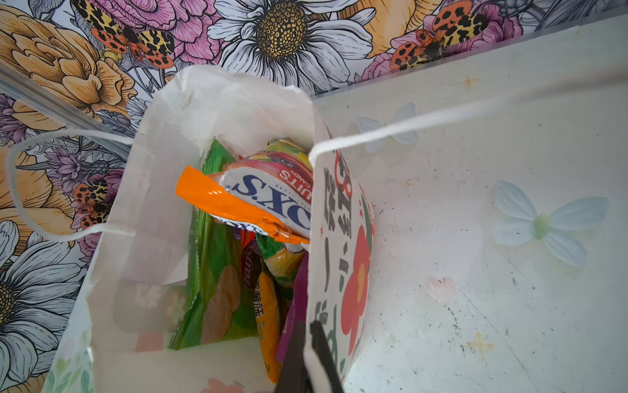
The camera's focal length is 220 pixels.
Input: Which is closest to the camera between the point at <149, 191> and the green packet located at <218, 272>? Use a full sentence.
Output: Weighing the point at <149, 191> against the green packet located at <218, 272> for camera distance, the nearer is the point at <149, 191>.
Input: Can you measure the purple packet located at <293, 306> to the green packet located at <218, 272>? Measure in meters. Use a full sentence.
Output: Measured in 3D, the distance from the purple packet located at <293, 306> to the green packet located at <218, 272> is 0.07 meters.
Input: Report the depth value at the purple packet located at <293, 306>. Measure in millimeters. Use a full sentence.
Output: The range from the camera to the purple packet located at <293, 306> is 193 millimeters.
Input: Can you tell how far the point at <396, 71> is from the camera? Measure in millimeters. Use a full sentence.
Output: Measured from the camera, the point at <396, 71> is 451 millimeters away.
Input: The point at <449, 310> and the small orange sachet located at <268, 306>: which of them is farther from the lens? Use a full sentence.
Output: Of the point at <449, 310> and the small orange sachet located at <268, 306>, the camera is farther from the point at <449, 310>.
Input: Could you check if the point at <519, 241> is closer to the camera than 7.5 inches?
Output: no
